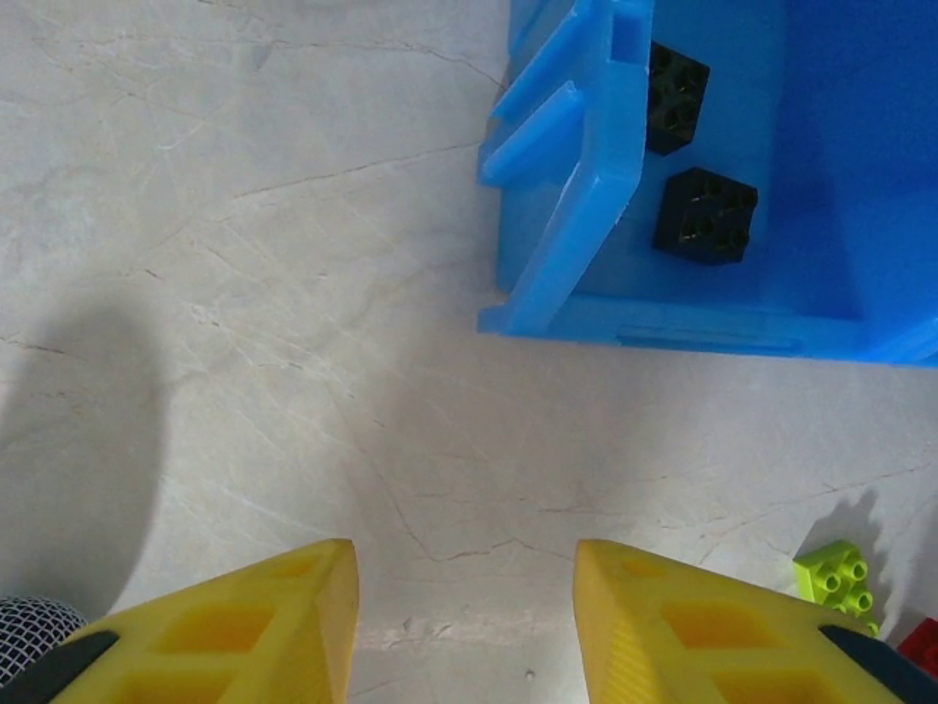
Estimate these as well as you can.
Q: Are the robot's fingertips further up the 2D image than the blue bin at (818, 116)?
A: No.
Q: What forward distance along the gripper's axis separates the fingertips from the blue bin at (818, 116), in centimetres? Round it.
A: 19 cm.
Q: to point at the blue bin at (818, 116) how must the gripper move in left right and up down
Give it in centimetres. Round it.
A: Right 15 cm, up 6 cm.
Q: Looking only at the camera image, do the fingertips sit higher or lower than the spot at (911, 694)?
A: Higher.
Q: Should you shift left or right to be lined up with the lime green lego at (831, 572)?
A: Right.
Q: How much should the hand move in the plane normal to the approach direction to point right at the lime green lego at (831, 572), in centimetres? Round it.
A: Right 17 cm, down 14 cm.
